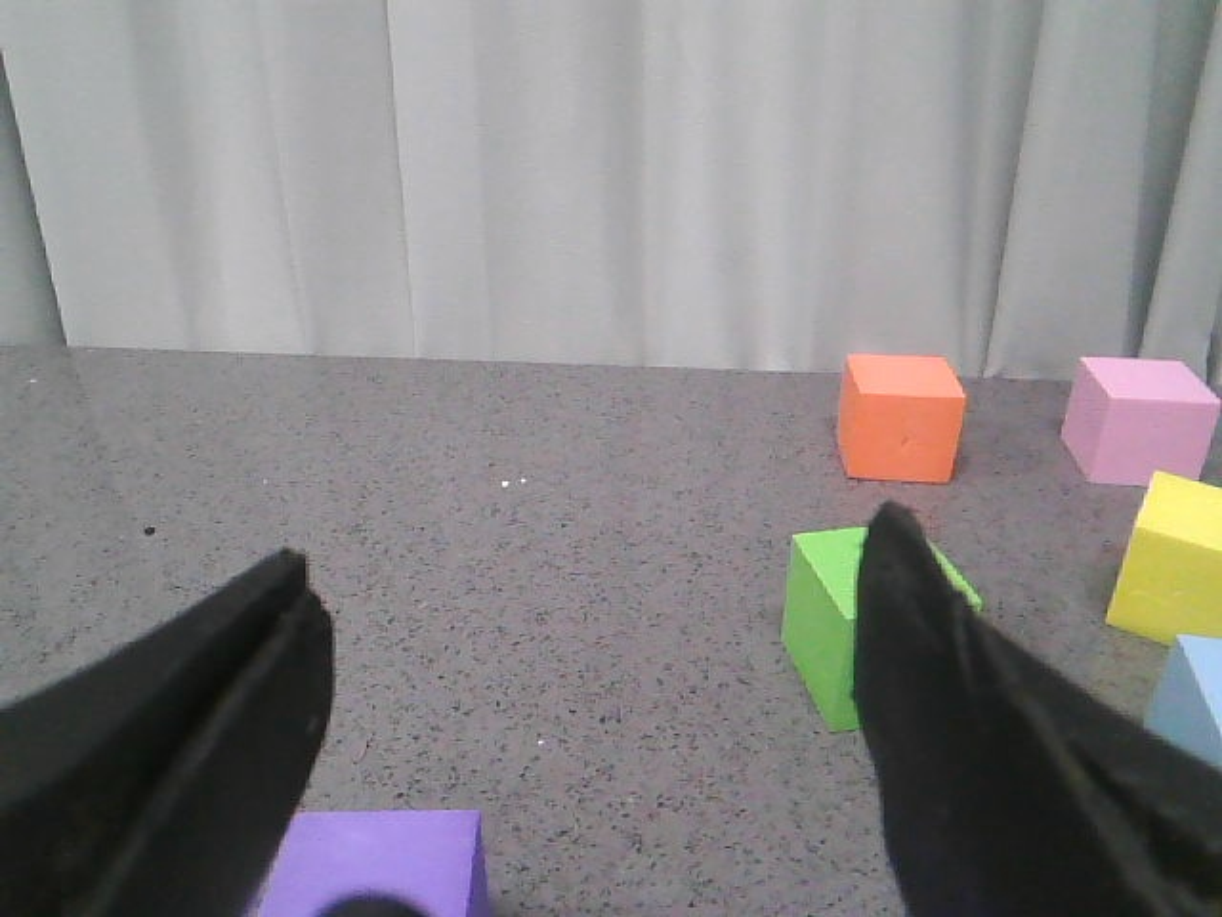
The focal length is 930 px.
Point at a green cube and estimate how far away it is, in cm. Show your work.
Position in the image: (821, 591)
Edge pixels: (819, 711), (826, 531)
Size in pixels = sqrt((826 - 819)^2 + (711 - 531)^2) = 180 px
True size: about 7.8 cm
Distance = focal length * true size / size in pixels = 930 * 7.8 / 180 = 40.3 cm
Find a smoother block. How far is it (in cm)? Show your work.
Position in the image: (1138, 415)
Edge pixels: (1138, 484), (1143, 360)
Size in pixels = sqrt((1143 - 1138)^2 + (484 - 360)^2) = 124 px
True size: about 7.8 cm
Distance = focal length * true size / size in pixels = 930 * 7.8 / 124 = 58.5 cm
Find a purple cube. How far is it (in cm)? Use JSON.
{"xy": [417, 858], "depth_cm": 28.2}
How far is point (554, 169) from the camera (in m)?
0.679
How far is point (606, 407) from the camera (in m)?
0.675
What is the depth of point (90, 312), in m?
0.761
